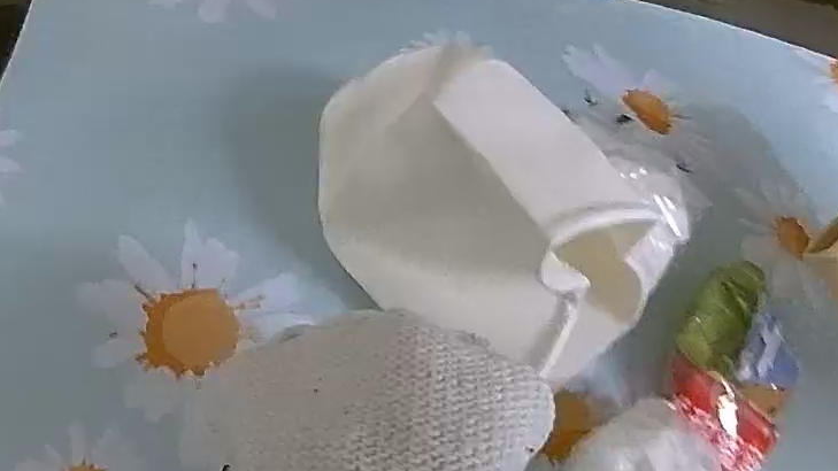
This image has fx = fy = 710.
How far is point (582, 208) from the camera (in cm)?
13.4
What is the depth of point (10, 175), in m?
0.204
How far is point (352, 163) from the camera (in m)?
0.174
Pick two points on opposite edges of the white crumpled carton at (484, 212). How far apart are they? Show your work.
True size ≈ 9.6 cm
Opposite edges: (325, 107), (639, 315)
Size in the image = √((639 − 325)² + (315 − 107)²) = 377 px
